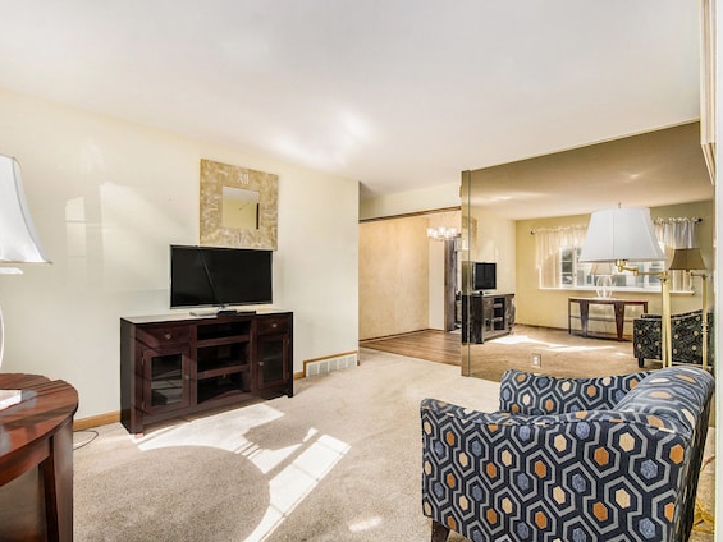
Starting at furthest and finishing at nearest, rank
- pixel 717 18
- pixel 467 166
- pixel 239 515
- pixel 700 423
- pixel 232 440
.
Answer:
pixel 467 166 > pixel 232 440 > pixel 239 515 > pixel 700 423 > pixel 717 18

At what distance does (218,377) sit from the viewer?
10.9ft

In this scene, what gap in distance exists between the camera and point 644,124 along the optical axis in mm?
3103

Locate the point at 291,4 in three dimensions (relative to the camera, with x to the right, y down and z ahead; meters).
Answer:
(-0.32, -1.23, 1.74)

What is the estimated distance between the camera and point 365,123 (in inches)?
120

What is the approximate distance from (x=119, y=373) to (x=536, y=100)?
12.4ft

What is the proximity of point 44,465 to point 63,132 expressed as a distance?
264 centimetres

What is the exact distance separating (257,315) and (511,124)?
2.70 m

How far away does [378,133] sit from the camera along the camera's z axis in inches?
128

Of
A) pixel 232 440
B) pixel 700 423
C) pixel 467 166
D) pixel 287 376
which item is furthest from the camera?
pixel 467 166

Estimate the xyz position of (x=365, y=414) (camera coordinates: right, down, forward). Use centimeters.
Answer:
(3, 119, 312)

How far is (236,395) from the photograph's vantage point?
320 centimetres

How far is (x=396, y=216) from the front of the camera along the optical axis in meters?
5.43

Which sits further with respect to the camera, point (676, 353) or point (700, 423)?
point (676, 353)

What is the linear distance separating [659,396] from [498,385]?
2926 millimetres

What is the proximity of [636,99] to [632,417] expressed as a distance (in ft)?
8.38

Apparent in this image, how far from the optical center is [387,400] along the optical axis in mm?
3467

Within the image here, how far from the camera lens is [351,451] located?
2465 mm

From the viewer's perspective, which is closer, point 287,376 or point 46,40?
point 46,40

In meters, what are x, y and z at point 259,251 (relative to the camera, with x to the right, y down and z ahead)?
(-0.99, -0.19, 3.64)

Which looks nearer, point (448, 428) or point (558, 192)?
point (448, 428)

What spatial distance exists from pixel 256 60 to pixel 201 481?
7.87 feet

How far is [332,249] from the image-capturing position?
181 inches
